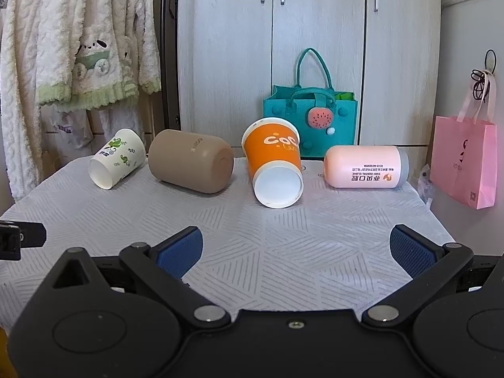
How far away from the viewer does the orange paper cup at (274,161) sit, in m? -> 0.346 metres.
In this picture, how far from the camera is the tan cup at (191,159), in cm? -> 35.2 centimetres.
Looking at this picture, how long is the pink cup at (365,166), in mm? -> 120 millimetres.
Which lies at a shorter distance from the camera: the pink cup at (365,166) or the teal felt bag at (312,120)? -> The pink cup.
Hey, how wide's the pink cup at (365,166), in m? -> 0.059 metres.
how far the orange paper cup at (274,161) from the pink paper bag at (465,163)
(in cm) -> 75.3 centimetres.
